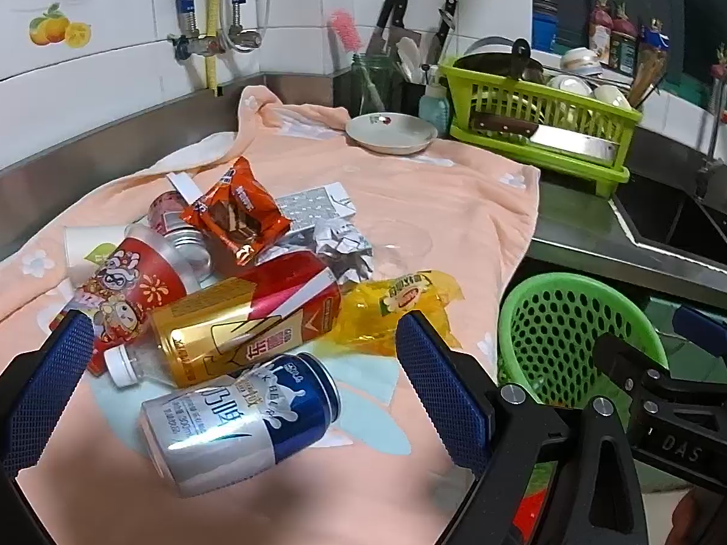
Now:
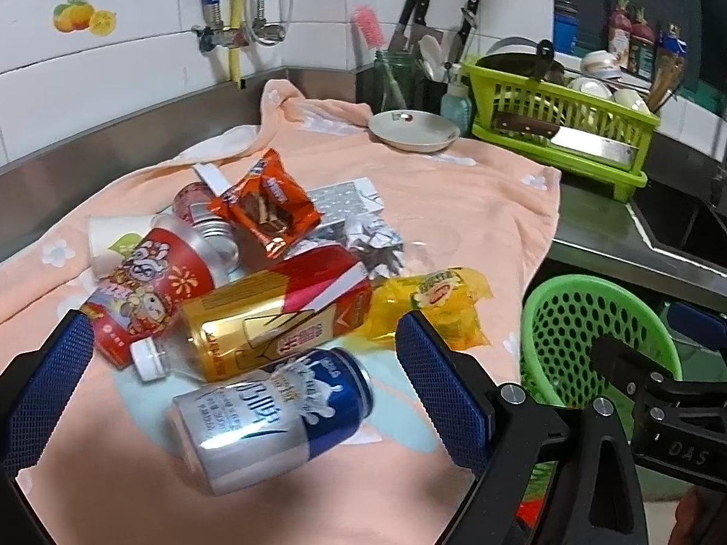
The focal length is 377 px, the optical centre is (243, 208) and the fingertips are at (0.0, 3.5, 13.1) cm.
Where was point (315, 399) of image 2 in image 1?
[279, 403]
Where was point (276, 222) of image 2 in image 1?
[245, 230]
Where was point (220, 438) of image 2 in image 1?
[185, 441]
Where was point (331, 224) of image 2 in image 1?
[301, 230]
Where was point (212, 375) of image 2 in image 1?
[183, 381]
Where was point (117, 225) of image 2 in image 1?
[92, 235]
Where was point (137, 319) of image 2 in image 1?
[110, 327]
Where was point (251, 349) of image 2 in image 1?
[219, 354]
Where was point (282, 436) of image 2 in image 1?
[247, 439]
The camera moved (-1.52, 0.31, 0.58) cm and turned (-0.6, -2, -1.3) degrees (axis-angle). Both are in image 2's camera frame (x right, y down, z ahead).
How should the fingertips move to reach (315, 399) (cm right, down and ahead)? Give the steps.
Match in image 1: (279, 403)
Lens distortion: too large to triangulate
Depth by eye ≈ 18.1 cm
Right of the camera ≈ 3.9 cm
Down from the camera ≈ 10.3 cm
From the fingertips = (right, down, depth) − fingertips = (3.9, 10.3, 18.1) − (0.0, 3.5, 13.1) = (3.9, 6.8, 5.0) cm
Is that point where the fingertips would close? no
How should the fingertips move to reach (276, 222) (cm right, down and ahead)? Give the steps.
Match in image 1: (245, 230)
Lens distortion: small
Corrected for the turn = (245, 230) rotated by (0.6, 2, 1.3) degrees = (258, 226)
Disparity in x = 258 − 276 = -18 px
Pixels from centre = 258 − 243 = 15 px
Depth = (focal length × move right − pixels from centre × move ahead) ÷ disparity = (377 × (-1.52) − 15 × 0.58) ÷ (-18) = (-573.04 − 8.7) ÷ (-18) = -581.74 ÷ (-18) = 32.3 cm
Right of the camera = (x − centre x) × depth ÷ focal length = (276 − 243) × 32.3 ÷ 377 = 2.8 cm
Down from the camera = (y − centre y) × depth ÷ focal length = (222 − 208) × 32.3 ÷ 377 = 1.2 cm
From the fingertips = (right, down, depth) − fingertips = (2.8, 1.2, 32.3) − (0.0, 3.5, 13.1) = (2.8, -2.3, 19.2) cm
Is that point where the fingertips would close? no
